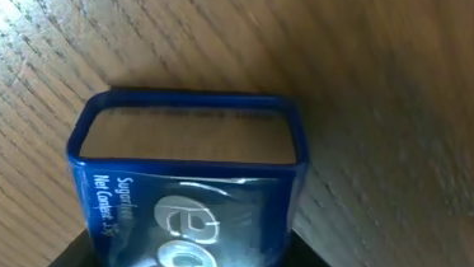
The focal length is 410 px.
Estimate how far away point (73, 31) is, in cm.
7.6
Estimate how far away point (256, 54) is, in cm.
7.4
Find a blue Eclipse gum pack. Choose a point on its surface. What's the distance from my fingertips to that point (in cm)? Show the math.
Where the fingertips would meet: pixel (185, 260), depth ≈ 9.5 cm
Blue Eclipse gum pack: pixel (188, 205), depth ≈ 6.7 cm
Ahead = object depth - fingertip depth = 6.7 - 9.5 = -2.8 cm
Right of the fingertips ≈ 0.1 cm
Down from the fingertips ≈ -1.9 cm
Total distance = sqrt(ahead^2 + right^2 + down^2) = sqrt((-2.8)^2 + 0.1^2 + (-1.9)^2) = 3.4 cm
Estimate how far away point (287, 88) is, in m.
0.077
